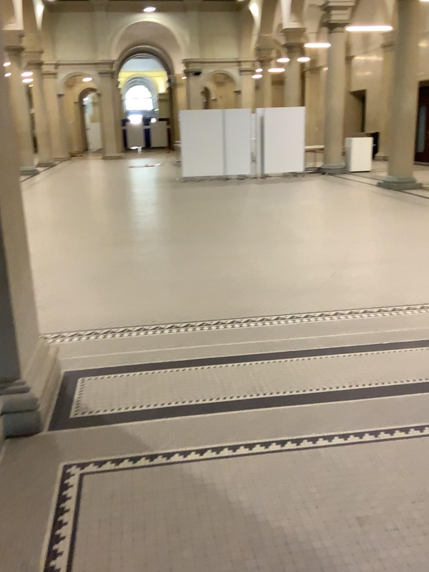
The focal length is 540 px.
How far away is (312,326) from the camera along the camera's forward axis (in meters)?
4.21

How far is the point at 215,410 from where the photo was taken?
3.01m

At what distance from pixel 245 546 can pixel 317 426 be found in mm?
923

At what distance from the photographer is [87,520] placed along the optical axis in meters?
2.21

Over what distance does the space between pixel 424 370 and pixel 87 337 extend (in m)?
2.36

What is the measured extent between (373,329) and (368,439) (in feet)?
4.92

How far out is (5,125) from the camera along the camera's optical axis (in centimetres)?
272

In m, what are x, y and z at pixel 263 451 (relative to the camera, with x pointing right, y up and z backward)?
(0.24, -0.80, -2.64)

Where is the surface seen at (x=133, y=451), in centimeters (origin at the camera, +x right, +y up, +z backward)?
(-39, -81, -266)

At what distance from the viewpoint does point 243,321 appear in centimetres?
432

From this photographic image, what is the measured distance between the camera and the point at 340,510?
223 cm

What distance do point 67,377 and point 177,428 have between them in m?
0.96

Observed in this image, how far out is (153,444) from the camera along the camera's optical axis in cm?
272

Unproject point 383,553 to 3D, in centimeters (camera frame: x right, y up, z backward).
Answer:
(61, -97, -201)

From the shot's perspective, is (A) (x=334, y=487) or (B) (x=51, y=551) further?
(A) (x=334, y=487)

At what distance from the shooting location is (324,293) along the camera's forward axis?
15.6 ft

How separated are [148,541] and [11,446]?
103cm

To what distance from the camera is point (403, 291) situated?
4.74 meters

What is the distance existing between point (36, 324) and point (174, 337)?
3.27 ft
